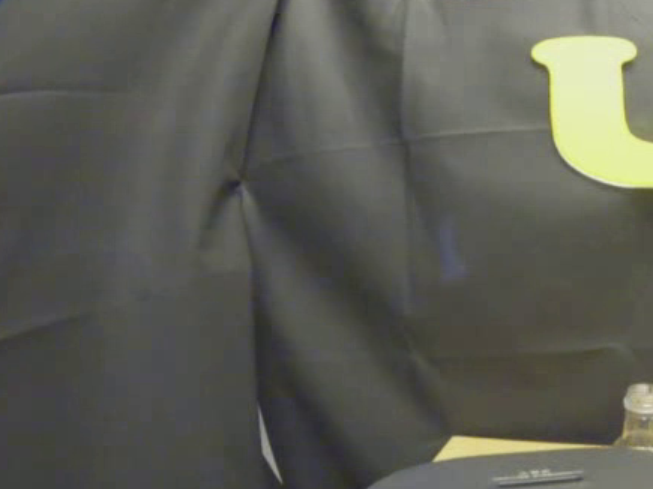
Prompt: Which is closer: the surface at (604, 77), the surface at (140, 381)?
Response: surface at (604, 77)

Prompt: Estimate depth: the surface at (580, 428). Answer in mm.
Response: 625

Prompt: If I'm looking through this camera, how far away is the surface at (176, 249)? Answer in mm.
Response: 861

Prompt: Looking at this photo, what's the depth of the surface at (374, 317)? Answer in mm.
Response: 793

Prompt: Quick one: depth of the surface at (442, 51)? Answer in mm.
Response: 806

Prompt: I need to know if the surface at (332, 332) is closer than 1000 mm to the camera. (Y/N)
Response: Y

